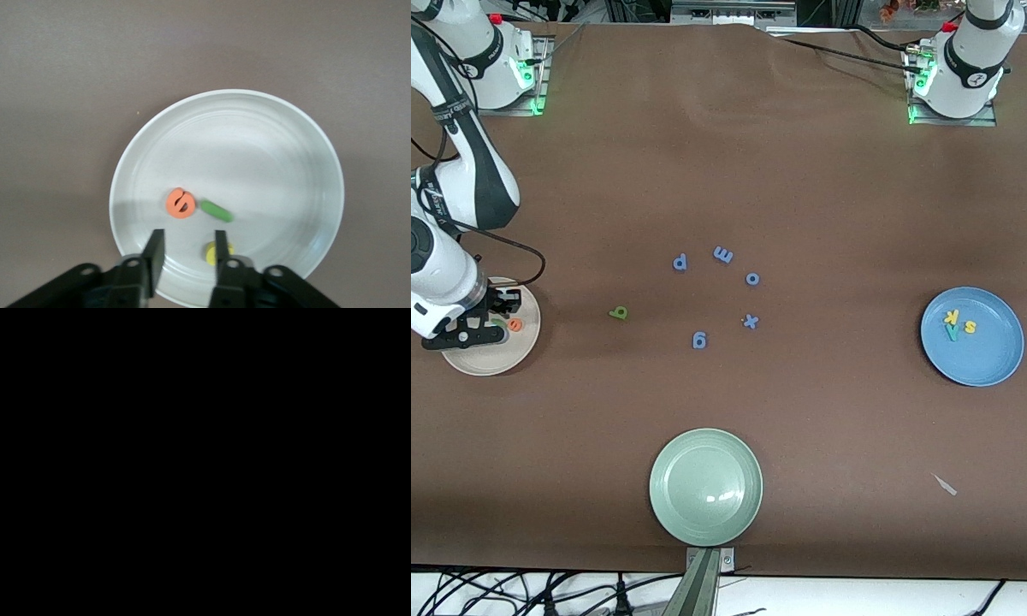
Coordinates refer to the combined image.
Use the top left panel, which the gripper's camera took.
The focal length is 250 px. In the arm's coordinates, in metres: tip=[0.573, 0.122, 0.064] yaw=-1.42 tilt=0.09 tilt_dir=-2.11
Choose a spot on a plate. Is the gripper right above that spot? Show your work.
Plate: pixel (269, 154)
Going straight down, the gripper lands at: (190, 212)
Offset right in the picture ≈ 0.072 m
Offset up in the picture ≈ 0.050 m
Picture right, in the arm's axes = (cos(yaw), sin(yaw)) = (cos(-1.42), sin(-1.42)) = (0.150, -0.989)
Picture up, in the arm's axes = (-sin(yaw), cos(yaw)) = (0.989, 0.150)
Move = offset right × picture right + offset up × picture up = 0.072 × (0.150, -0.989) + 0.050 × (0.989, 0.150) = (0.060, -0.064) m
New position = tip + move = (0.573, 0.122) + (0.060, -0.064) = (0.633, 0.058) m
Distance to move = √(0.060² + (-0.064)²) = 0.088 m
Lined up (within 0.02 m)? 0.088 ≥ 0.02, so no
